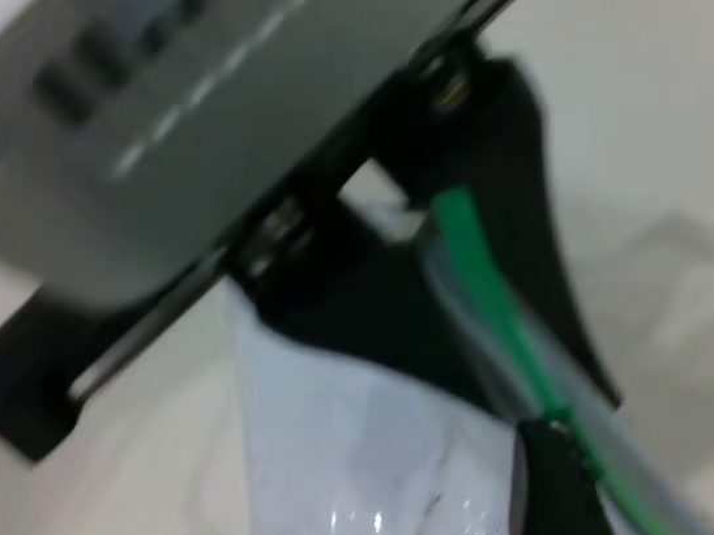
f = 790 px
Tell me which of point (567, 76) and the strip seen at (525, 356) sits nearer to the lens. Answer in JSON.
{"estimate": "strip seen at (525, 356)"}
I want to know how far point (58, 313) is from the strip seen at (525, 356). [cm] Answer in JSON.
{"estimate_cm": 7.5}
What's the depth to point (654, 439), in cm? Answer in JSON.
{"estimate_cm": 28.1}
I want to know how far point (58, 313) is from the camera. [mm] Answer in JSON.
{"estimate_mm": 126}
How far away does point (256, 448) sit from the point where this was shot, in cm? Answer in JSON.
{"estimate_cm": 34.3}
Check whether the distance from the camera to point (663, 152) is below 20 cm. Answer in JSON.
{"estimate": false}
